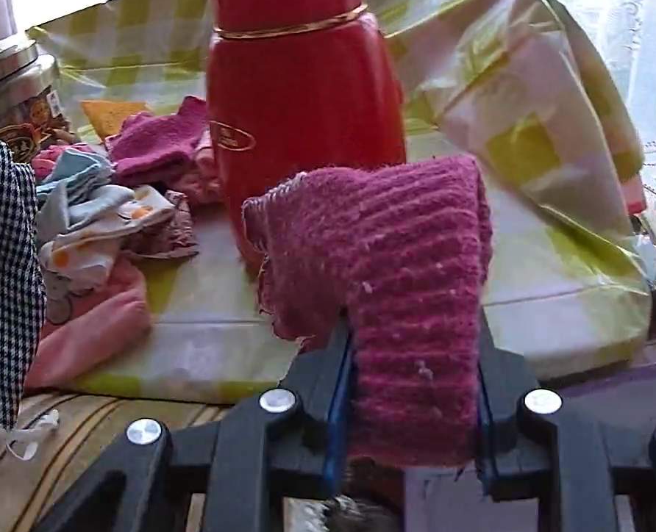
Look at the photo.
### which one is more distant the spot at pixel (561, 67) or the spot at pixel (425, 12)
Use a full sentence.
Comparing how far the spot at pixel (561, 67) and the spot at pixel (425, 12) are from the camera, the farther is the spot at pixel (425, 12).

### which one is more distant the spot at pixel (147, 396) or the spot at pixel (235, 498)
Use a full sentence.
Comparing how far the spot at pixel (147, 396) and the spot at pixel (235, 498) are from the camera, the farther is the spot at pixel (147, 396).

### which one is more distant the spot at pixel (241, 203) or the spot at pixel (64, 0)
Use a full sentence.
Comparing how far the spot at pixel (241, 203) and the spot at pixel (64, 0) are from the camera, the farther is the spot at pixel (64, 0).

### What's the range from the camera to the spot at pixel (651, 89) (m)? Use a full sentence.
The estimated depth of the spot at pixel (651, 89) from the camera is 0.639 metres.

